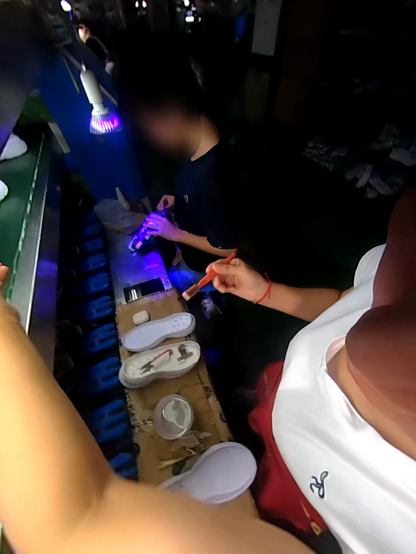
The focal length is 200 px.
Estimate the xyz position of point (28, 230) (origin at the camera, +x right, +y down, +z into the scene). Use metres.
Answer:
(-0.464, -0.120, 0.519)

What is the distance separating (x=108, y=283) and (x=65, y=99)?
86.0 cm

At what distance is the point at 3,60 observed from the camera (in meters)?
0.475

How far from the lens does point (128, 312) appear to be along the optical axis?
79.1 centimetres

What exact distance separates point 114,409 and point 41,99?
1285 mm

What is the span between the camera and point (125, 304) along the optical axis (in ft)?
2.628

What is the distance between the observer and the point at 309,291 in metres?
0.419

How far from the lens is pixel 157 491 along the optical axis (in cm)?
17.3

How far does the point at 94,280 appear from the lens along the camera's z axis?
92.7 cm

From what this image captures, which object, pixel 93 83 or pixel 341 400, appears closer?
pixel 341 400

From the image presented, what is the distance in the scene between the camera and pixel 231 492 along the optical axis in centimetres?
46.9

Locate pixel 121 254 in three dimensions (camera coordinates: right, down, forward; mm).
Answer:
(-438, -114, 1012)

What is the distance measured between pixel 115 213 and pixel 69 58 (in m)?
0.623

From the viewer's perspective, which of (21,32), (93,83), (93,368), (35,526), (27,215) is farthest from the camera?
(21,32)

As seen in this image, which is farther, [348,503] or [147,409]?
[147,409]

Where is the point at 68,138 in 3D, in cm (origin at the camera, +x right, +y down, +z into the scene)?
(-71.1, -70.5, 101.9)

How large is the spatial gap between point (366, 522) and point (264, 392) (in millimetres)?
562

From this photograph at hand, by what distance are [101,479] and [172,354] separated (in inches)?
18.05

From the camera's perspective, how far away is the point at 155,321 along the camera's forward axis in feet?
2.390

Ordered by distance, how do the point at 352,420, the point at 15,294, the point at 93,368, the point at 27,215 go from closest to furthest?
the point at 352,420
the point at 15,294
the point at 27,215
the point at 93,368

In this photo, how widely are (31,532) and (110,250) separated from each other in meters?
1.020

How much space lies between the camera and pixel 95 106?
1.775 feet
